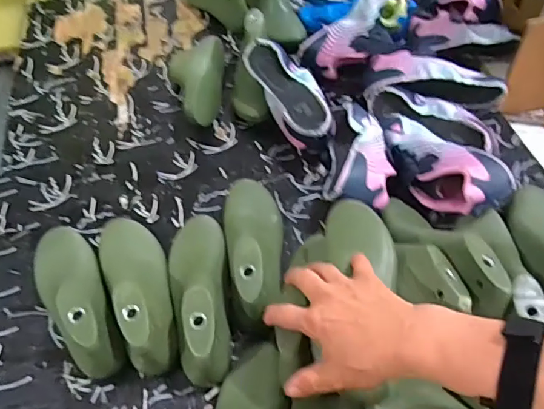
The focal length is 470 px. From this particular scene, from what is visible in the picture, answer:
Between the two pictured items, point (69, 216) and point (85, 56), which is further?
point (85, 56)

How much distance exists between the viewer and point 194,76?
72.5 cm

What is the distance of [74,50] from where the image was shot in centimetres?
91.2

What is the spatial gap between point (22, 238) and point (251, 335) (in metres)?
0.348

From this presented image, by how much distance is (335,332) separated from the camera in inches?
14.56

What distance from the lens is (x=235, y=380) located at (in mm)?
485

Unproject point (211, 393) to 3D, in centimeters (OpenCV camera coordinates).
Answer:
(-6.5, 20.1, 50.0)

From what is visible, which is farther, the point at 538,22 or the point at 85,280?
the point at 538,22

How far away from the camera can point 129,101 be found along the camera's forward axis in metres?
0.814

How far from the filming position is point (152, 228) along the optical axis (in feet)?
2.111

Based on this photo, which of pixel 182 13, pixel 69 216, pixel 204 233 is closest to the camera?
pixel 204 233

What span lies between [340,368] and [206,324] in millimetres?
156

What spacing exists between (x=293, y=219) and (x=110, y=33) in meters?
0.588

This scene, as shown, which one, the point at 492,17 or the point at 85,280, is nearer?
the point at 85,280

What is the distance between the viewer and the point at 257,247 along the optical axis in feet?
1.705

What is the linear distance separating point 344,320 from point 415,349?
0.061 m

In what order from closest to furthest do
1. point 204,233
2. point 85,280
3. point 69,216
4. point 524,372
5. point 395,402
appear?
point 524,372 < point 395,402 < point 85,280 < point 204,233 < point 69,216

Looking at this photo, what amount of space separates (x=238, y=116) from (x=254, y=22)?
16.5 cm

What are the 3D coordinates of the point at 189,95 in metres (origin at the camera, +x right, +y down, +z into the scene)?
(-0.123, -0.163, 0.706)

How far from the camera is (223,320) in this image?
50.4 centimetres

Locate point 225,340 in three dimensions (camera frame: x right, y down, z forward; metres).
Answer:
(-0.049, 0.144, 0.500)

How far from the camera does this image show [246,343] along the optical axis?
0.541 metres

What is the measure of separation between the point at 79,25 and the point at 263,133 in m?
0.503
